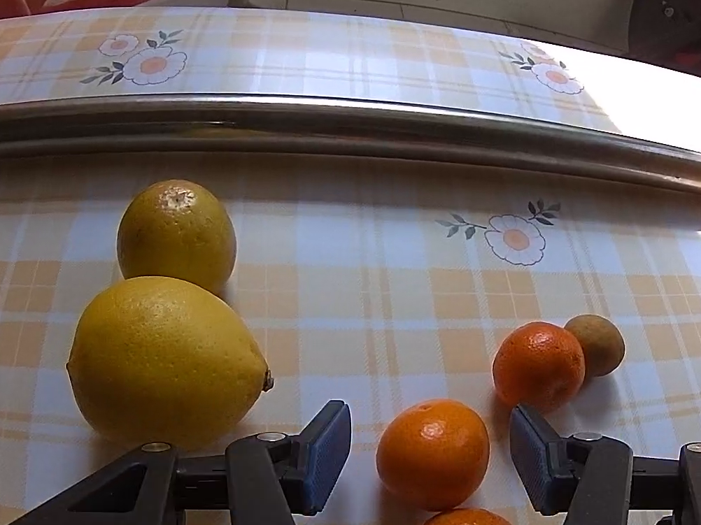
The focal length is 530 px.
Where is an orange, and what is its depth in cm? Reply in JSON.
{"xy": [432, 452], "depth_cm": 15.5}
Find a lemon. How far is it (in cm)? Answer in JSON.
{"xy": [164, 364], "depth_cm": 12.9}
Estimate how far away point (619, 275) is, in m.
0.26
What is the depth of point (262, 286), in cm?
20.3
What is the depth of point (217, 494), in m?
0.09
